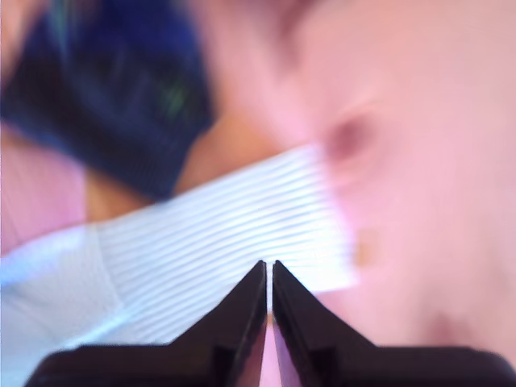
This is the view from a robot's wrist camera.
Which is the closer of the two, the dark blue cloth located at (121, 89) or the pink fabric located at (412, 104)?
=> The dark blue cloth.
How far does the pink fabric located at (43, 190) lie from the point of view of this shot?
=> Approx. 14.6 cm.
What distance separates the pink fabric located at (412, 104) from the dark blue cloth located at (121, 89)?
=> Approx. 13.6 cm.
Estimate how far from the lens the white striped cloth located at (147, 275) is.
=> Approx. 15.5 cm.
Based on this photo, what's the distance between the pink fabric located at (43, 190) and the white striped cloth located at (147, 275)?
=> Approx. 5.3 cm.
